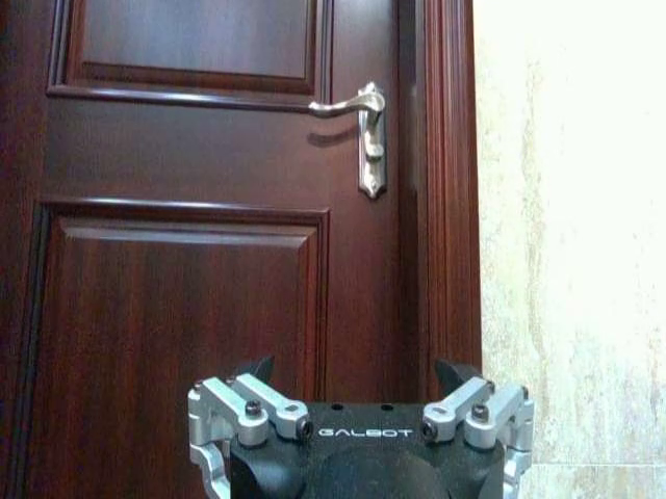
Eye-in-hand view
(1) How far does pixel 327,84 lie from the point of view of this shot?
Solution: Measured from the camera, pixel 327,84 is 569 millimetres away.
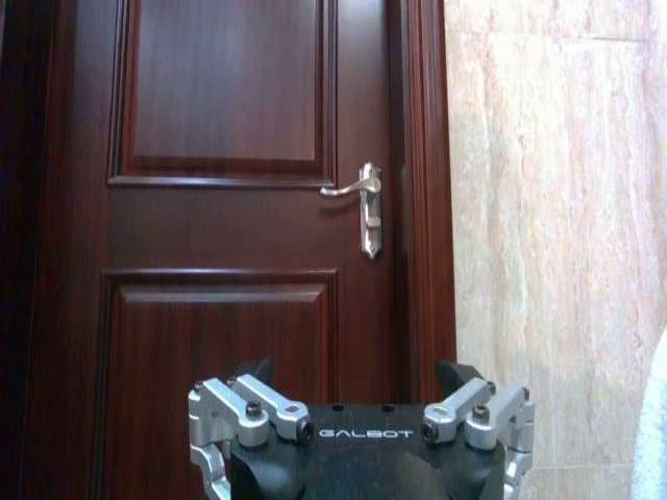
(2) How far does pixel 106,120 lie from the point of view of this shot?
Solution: Measured from the camera, pixel 106,120 is 663 millimetres away.
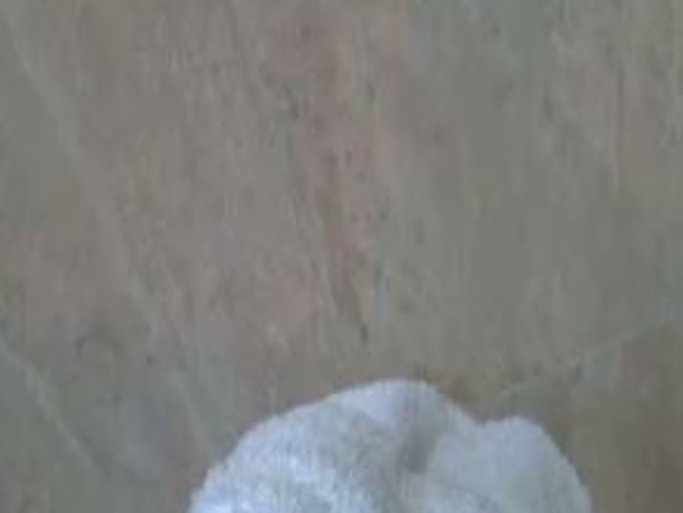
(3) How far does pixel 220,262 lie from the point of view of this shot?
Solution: Measured from the camera, pixel 220,262 is 262 millimetres away.
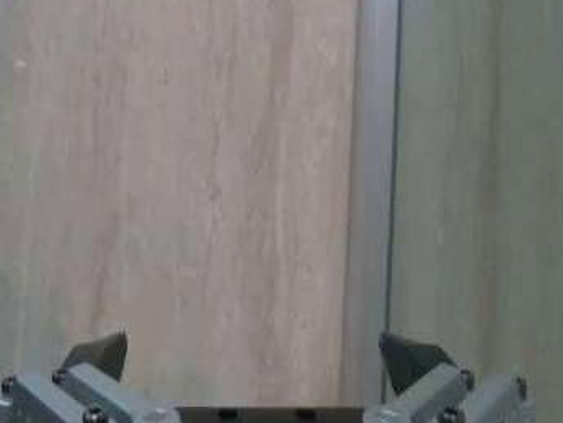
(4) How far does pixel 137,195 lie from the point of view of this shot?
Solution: Measured from the camera, pixel 137,195 is 505 millimetres away.
